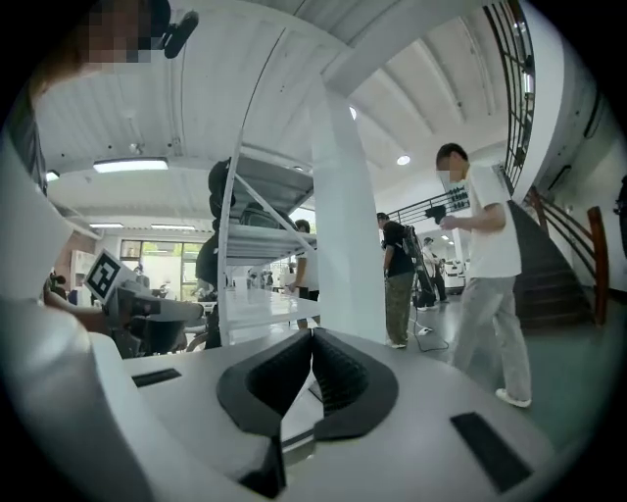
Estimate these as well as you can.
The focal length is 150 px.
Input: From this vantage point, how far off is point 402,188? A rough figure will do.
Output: 550 cm or so.
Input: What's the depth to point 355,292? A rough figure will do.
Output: It's about 56 cm away.
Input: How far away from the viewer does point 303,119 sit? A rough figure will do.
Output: Its depth is about 107 cm.
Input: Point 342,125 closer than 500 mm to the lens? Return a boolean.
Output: false
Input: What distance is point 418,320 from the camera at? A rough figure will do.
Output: Roughly 215 cm.
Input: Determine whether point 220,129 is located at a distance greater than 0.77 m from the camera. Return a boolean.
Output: true
